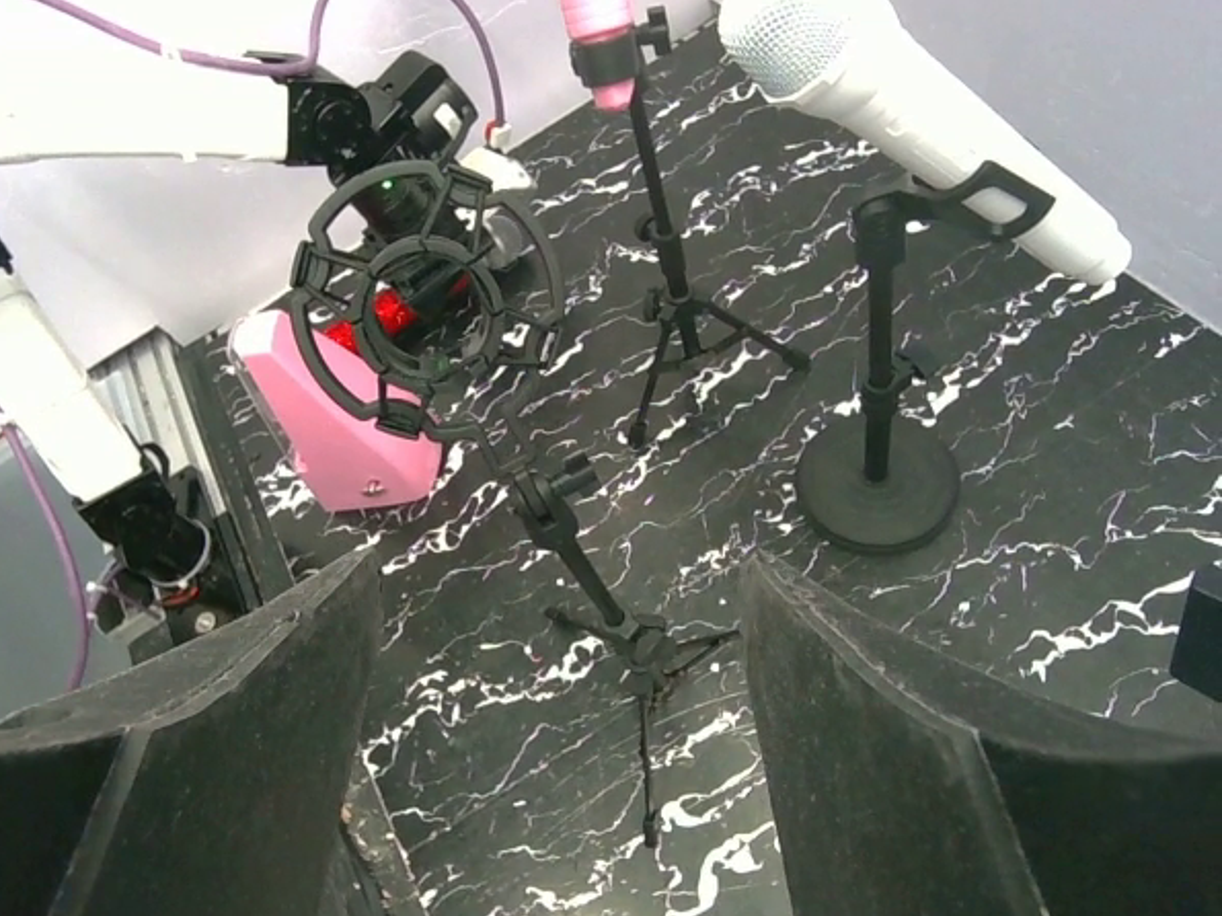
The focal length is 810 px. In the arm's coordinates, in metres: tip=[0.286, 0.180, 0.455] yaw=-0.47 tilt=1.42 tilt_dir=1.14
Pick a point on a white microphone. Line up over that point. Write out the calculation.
White microphone: at (814, 29)
Going straight down, the gripper lands at: (736, 843)
Gap right in the image ≈ 0.077 m
Gap up in the image ≈ 0.196 m
Image right, in the arm's axes = (cos(yaw), sin(yaw)) = (cos(-0.47), sin(-0.47)) = (0.892, -0.453)
Image up, in the arm's axes = (-sin(yaw), cos(yaw)) = (0.453, 0.892)
Move = gap right × image right + gap up × image up = 0.077 × (0.892, -0.453) + 0.196 × (0.453, 0.892) = (0.157, 0.140) m
Goal = tip + move = (0.286, 0.180) + (0.157, 0.140) = (0.443, 0.320) m
Distance to move = √(0.157² + 0.140²) = 0.210 m
Lined up before the move (within 0.02 m)? 0.210 ≥ 0.02, so no
